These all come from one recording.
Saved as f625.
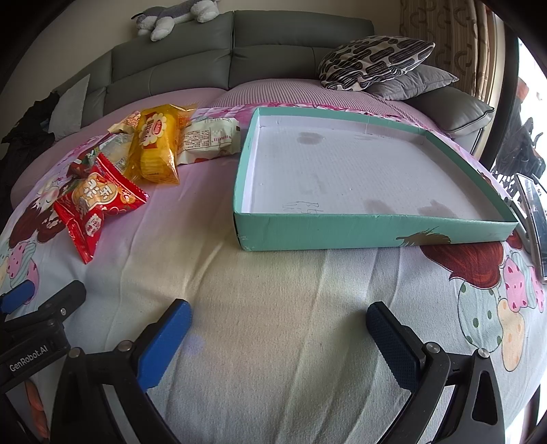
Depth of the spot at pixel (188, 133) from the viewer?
approx. 20 cm

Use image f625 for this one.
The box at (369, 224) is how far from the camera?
approx. 11 cm

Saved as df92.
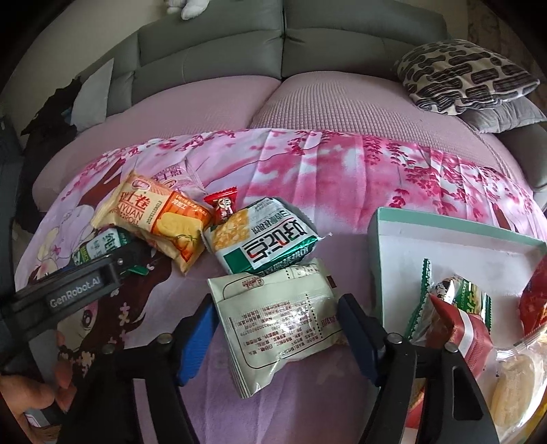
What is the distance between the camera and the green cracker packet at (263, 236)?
approx. 13 cm

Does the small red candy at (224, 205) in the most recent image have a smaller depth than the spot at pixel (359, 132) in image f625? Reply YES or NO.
YES

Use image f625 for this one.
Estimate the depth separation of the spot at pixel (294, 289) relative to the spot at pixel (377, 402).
approx. 4 cm

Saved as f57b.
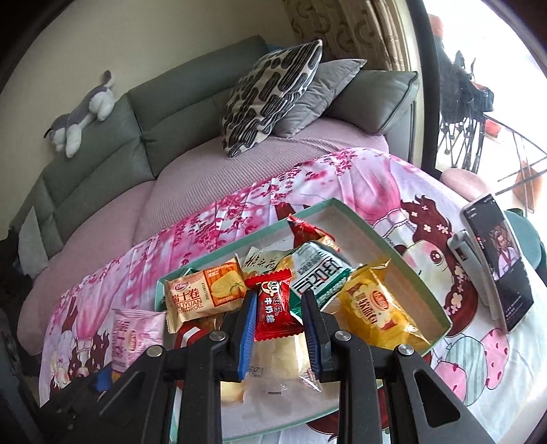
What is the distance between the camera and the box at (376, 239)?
approx. 23 cm

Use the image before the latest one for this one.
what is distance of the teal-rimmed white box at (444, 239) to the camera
approx. 14 cm

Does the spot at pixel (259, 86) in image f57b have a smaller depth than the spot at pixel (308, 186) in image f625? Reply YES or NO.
NO

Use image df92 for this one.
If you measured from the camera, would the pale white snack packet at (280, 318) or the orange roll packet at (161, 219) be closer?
the pale white snack packet

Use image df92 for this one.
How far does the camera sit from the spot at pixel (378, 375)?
approx. 6 cm

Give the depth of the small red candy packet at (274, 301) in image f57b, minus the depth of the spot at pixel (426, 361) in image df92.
6 cm

